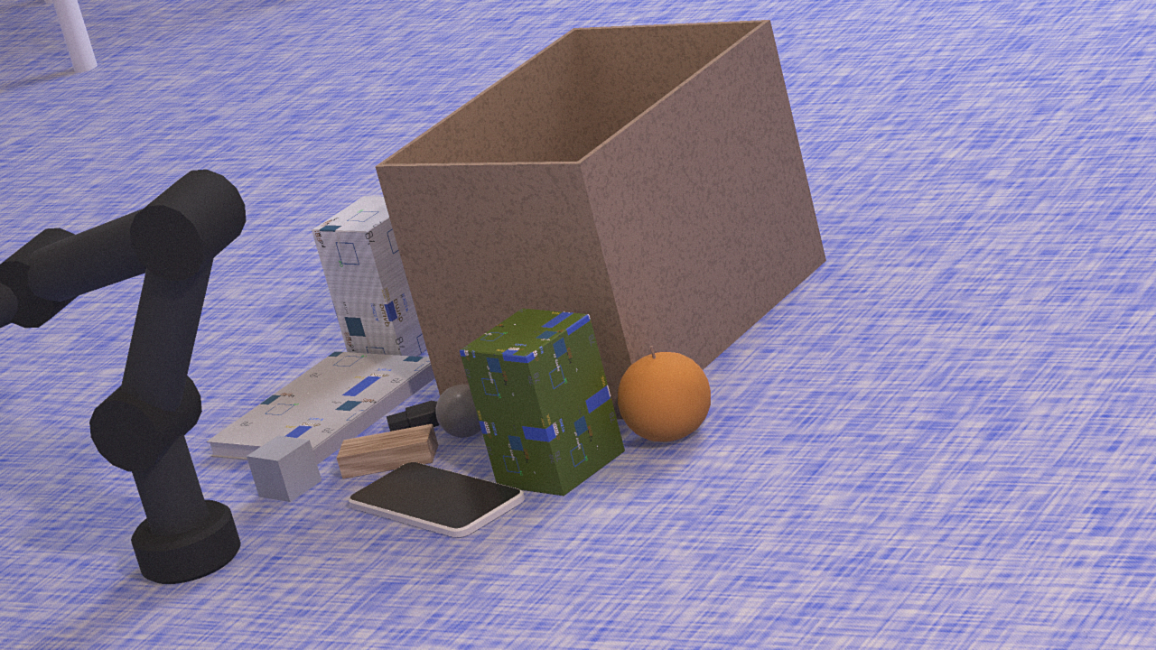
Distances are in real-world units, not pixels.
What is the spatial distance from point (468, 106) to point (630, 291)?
0.823 ft

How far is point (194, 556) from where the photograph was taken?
8.428ft

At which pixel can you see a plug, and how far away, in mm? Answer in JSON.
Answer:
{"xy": [414, 416], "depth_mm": 2736}

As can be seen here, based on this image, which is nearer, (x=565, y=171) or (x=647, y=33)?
(x=565, y=171)

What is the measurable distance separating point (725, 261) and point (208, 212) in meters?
0.490

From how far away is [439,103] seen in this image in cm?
355.1

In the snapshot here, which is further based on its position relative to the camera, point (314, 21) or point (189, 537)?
point (314, 21)

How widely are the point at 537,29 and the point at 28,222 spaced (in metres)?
0.606

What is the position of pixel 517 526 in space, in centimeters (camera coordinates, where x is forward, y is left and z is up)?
(252.5, 4.5, -15.1)

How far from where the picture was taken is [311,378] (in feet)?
9.411

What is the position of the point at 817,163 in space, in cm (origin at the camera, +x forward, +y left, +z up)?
(309.7, -22.1, 14.8)

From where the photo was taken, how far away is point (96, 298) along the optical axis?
3.242m

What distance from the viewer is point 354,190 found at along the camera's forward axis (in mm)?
3354

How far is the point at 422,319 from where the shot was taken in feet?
8.967

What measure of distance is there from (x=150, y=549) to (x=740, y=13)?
123.5 cm

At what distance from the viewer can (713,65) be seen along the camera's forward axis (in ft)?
8.926

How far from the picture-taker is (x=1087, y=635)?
2.162 metres

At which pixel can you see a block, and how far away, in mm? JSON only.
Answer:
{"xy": [386, 450], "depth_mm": 2675}
